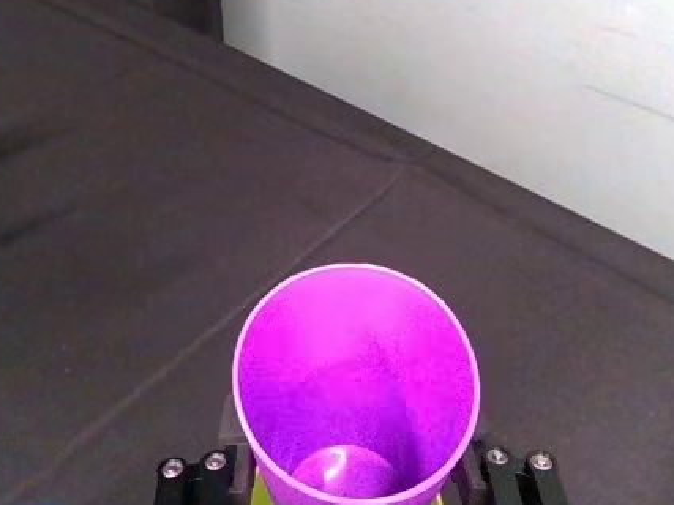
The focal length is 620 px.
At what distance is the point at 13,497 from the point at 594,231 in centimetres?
37.1

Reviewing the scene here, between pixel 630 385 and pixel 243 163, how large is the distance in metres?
0.290

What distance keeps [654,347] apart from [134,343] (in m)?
0.290

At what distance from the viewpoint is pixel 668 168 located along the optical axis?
64.5 cm

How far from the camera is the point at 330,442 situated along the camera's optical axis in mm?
210

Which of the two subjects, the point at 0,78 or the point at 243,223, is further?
the point at 0,78

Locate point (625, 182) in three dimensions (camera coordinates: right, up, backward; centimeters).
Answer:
(31.4, 7.7, -68.5)

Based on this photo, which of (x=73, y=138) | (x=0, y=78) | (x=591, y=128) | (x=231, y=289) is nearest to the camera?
(x=231, y=289)

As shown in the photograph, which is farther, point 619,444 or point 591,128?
point 591,128

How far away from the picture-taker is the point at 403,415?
0.625 feet

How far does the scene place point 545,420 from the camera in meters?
0.322

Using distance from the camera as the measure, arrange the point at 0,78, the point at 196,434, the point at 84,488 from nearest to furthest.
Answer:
the point at 84,488 < the point at 196,434 < the point at 0,78

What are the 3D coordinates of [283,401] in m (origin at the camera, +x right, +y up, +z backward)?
(-0.016, -0.044, -0.186)

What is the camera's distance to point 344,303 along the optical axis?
6.93 inches

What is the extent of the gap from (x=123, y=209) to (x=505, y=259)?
25.5cm

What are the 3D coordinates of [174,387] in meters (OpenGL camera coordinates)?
(-0.085, -0.070, -0.324)

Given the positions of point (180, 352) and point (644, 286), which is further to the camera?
point (644, 286)

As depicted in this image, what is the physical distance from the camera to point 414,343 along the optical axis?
176mm

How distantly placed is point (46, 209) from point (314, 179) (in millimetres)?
187

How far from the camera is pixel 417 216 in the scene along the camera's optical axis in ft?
1.398

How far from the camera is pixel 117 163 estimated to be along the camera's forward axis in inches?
17.80

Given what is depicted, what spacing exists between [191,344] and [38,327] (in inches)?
3.47

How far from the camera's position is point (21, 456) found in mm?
293
